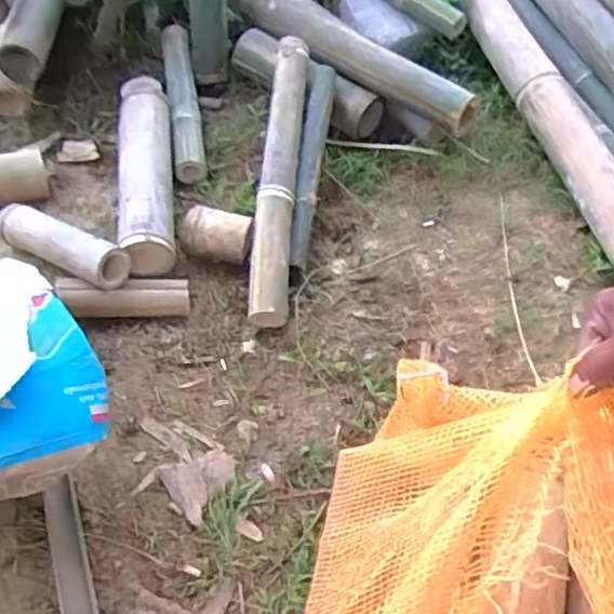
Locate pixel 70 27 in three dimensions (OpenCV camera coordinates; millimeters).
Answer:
(-429, -508, 1155)

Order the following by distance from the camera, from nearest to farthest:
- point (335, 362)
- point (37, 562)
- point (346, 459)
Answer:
point (346, 459), point (37, 562), point (335, 362)

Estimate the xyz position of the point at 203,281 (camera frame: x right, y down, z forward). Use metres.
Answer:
(-0.160, -0.039, 0.985)

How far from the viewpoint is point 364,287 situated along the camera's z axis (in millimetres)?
1003

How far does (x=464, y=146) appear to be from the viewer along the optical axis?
111.3 centimetres

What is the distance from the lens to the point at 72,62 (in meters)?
1.175

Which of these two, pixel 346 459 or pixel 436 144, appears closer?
pixel 346 459

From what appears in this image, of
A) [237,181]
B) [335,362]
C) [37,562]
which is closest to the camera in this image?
[37,562]

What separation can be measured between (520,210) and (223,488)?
0.664 meters

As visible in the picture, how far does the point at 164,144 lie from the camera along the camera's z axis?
108.3cm

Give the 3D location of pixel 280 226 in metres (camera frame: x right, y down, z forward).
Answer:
(-0.041, -0.123, 0.974)

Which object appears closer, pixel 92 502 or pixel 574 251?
pixel 92 502

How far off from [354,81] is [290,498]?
0.722 metres

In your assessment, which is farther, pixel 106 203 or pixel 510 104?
pixel 510 104

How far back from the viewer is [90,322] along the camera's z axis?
3.017 feet

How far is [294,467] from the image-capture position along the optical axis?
0.823m

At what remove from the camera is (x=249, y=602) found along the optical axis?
73.6 centimetres

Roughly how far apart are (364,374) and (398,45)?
68.8cm

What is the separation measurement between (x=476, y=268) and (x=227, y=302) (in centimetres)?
40.1

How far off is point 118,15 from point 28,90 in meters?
0.277

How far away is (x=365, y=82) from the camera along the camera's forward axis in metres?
1.117

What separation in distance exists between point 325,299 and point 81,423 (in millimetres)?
417

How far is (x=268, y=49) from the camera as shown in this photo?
119.0cm
